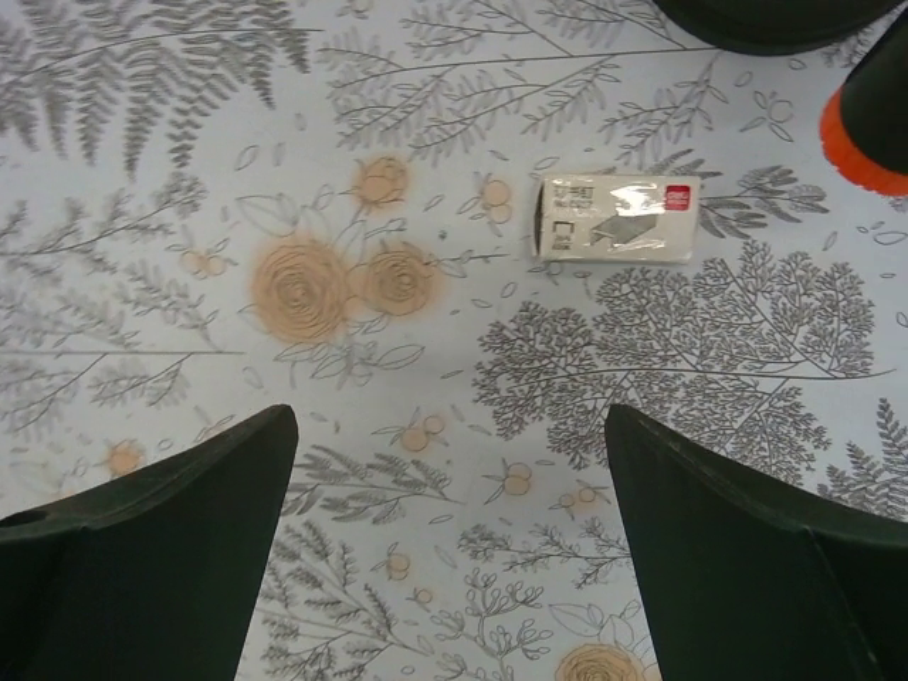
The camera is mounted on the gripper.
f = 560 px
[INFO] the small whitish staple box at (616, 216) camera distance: 7.7 inches.
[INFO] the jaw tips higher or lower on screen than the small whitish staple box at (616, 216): Lower.
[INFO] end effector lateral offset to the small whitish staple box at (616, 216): Right by 2.3 inches.
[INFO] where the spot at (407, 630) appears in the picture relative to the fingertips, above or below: Below.
